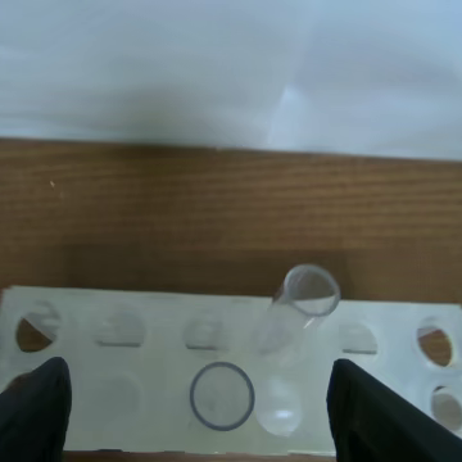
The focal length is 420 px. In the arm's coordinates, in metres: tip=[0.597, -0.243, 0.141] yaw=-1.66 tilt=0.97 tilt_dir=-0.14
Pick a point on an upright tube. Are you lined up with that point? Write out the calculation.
Upright tube: pixel (221, 397)
Where the gripper would land if lowered vertically: (186, 410)
Gap right in the picture: about 0.013 m
Gap up in the picture: about 0.005 m
Picture right, in the arm's axes = (cos(yaw), sin(yaw)) = (cos(-1.66), sin(-1.66)) = (-0.089, -0.996)
Picture up, in the arm's axes = (-sin(yaw), cos(yaw)) = (0.996, -0.089)
Move = gap right * picture right + gap up * picture up = 0.013 * (-0.089, -0.996) + 0.005 * (0.996, -0.089) = (0.004, -0.013) m
Goal = tip + move = (0.597, -0.243) + (0.004, -0.013) = (0.601, -0.256) m
Distance to move = sqrt(0.004^2 + (-0.013)^2) = 0.014 m
Lined up (within 0.02 m)? 0.014 < 0.02, so yes
